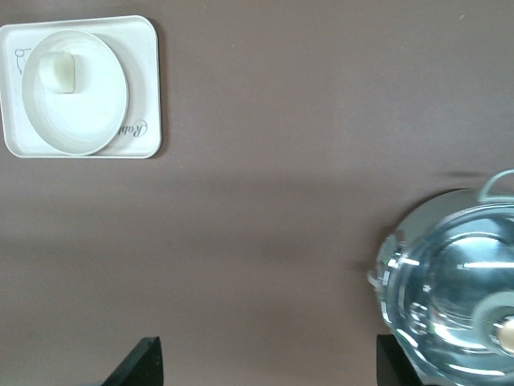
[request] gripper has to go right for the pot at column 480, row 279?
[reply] yes
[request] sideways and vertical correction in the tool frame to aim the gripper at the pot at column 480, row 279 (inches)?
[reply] right by 10.3in, then down by 2.7in
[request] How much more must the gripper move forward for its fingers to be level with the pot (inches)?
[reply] 12.1in
